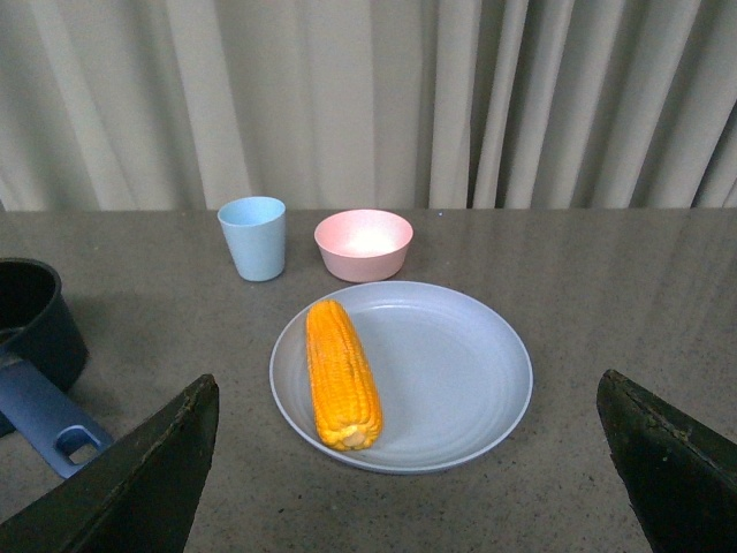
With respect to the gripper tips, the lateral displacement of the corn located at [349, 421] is 2 centimetres left.
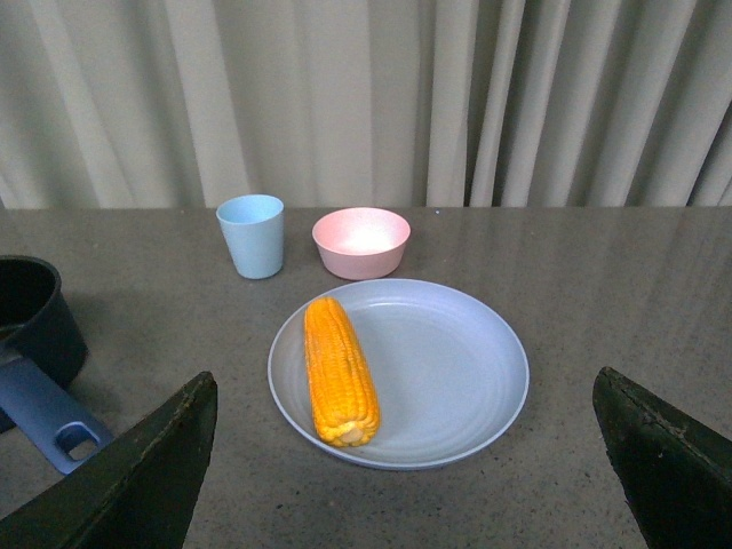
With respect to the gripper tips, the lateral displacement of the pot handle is 19 centimetres left.
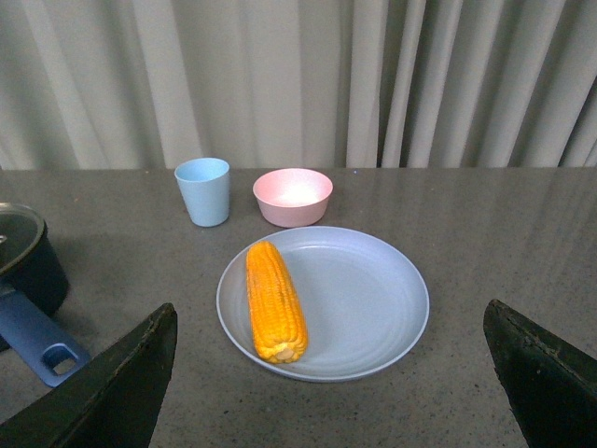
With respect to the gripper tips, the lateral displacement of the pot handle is 18 centimetres left.
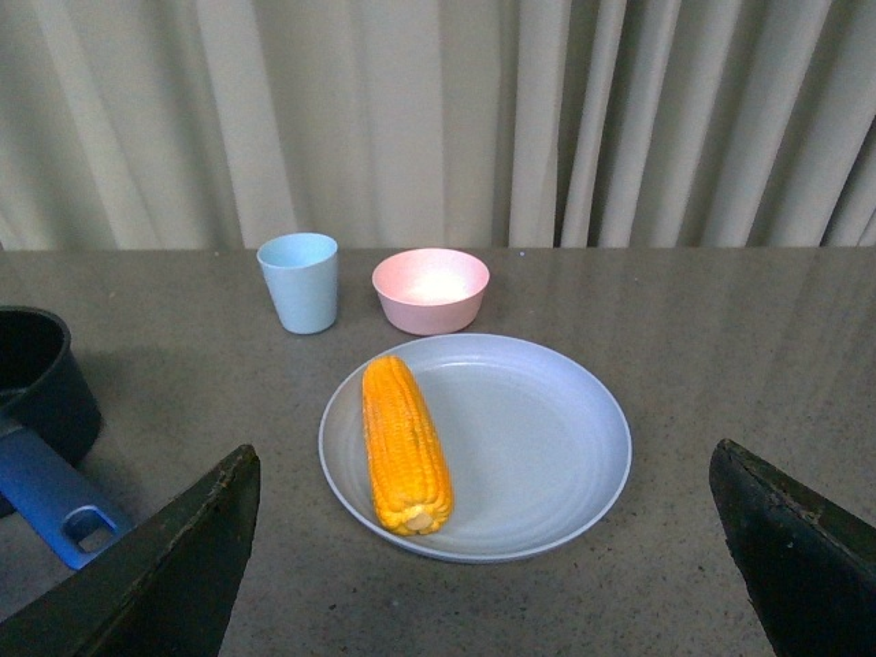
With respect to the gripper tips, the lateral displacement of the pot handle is 19 centimetres left.
